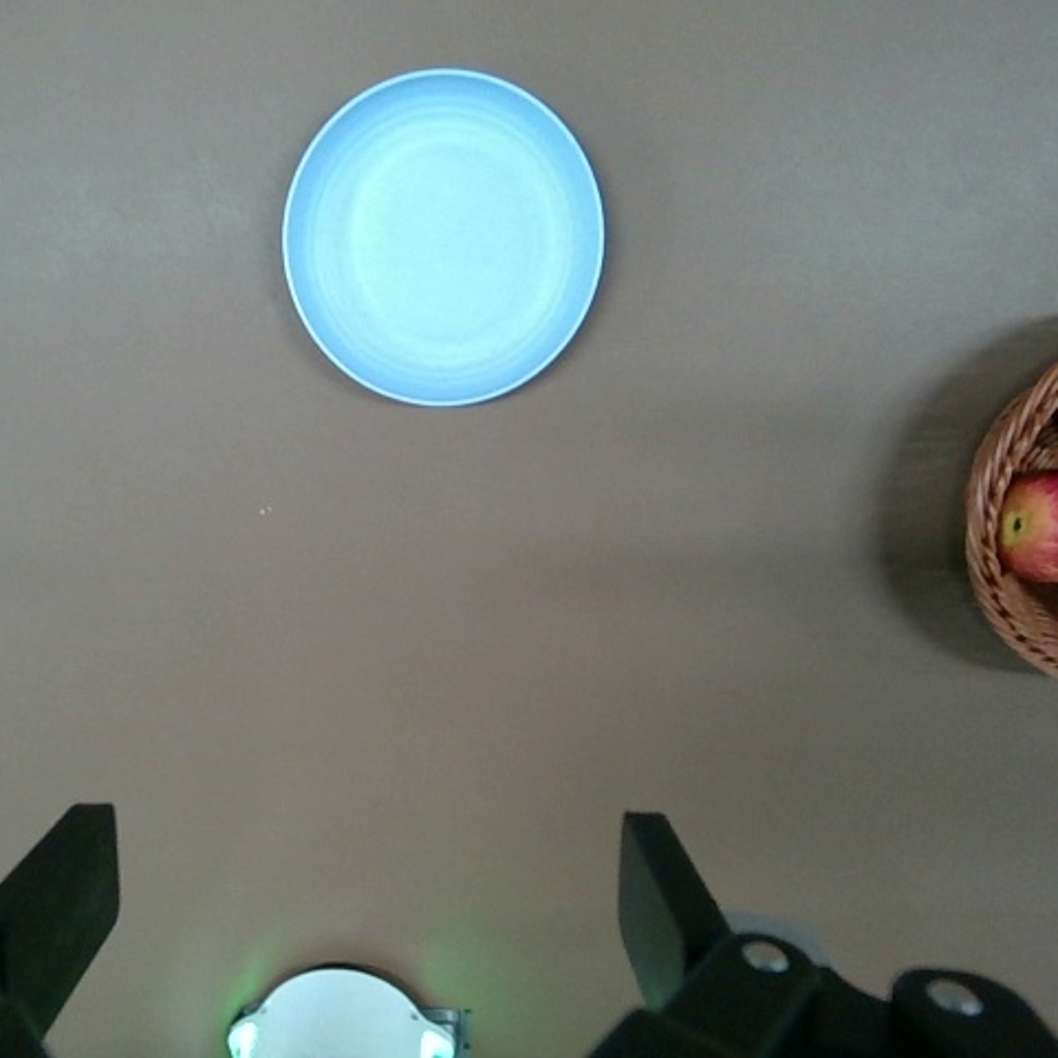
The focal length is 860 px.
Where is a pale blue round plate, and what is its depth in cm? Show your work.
Pixel: (444, 210)
Edges: (444, 71), (444, 404)
Apparent size = 404 − 71 = 333 px
Real size ≈ 19.9 cm
Depth = focal length × real size / apparent size = 860 × 19.9 / 333 = 51.4 cm
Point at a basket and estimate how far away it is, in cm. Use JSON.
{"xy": [1037, 618], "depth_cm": 55.4}
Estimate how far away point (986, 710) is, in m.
0.62
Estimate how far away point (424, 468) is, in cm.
59.1
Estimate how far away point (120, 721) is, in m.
0.66
